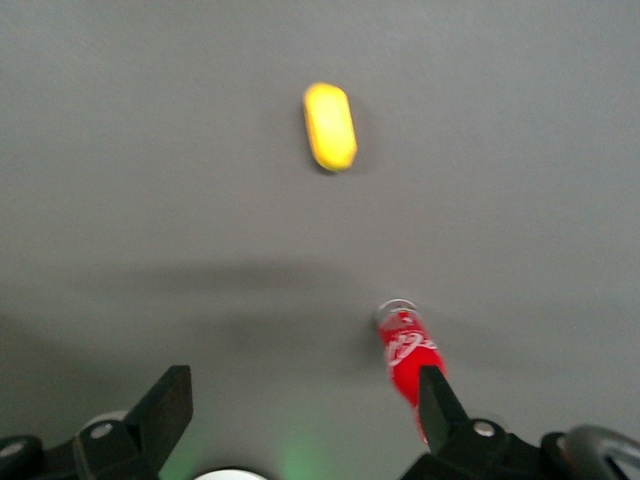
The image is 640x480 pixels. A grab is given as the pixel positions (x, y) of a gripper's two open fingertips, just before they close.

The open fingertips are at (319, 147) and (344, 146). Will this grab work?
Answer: No

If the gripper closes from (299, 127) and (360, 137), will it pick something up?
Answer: Yes

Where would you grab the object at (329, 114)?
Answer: [[298, 132], [360, 124]]

